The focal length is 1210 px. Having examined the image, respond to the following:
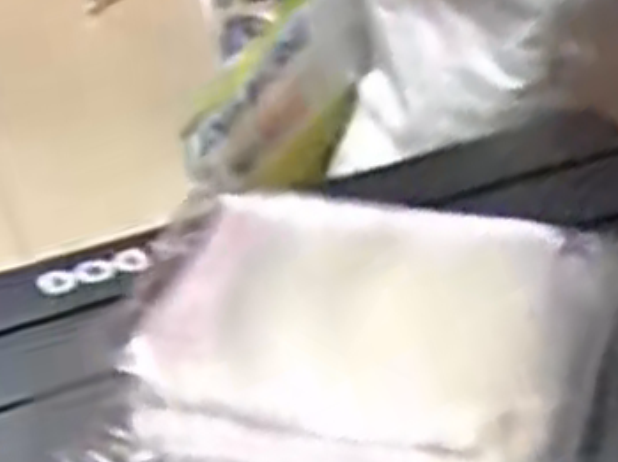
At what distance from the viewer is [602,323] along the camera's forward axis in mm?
570

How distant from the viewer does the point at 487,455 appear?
0.505 meters

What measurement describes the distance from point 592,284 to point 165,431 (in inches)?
8.72

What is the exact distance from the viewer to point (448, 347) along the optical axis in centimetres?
54.6

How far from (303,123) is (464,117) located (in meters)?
0.563

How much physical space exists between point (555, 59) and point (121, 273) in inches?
13.45

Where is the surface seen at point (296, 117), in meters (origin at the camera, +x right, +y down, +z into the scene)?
(-0.015, -0.126, 1.370)

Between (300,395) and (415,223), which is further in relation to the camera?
(415,223)

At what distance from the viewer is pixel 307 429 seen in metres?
0.521

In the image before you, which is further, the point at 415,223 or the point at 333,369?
the point at 415,223

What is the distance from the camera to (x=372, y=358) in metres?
0.554

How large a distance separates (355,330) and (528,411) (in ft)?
0.296

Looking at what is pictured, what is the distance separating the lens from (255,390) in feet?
1.766

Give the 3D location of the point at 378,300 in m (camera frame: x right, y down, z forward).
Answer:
(0.033, 0.034, 0.595)

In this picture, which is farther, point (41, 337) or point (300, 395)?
point (41, 337)

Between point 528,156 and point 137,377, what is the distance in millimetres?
302

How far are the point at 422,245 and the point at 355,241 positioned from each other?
35 millimetres

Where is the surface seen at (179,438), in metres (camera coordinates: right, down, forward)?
(-0.055, 0.089, 0.515)

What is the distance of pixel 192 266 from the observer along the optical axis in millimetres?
620

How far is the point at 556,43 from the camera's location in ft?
2.678

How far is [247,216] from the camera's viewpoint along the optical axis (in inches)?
25.86
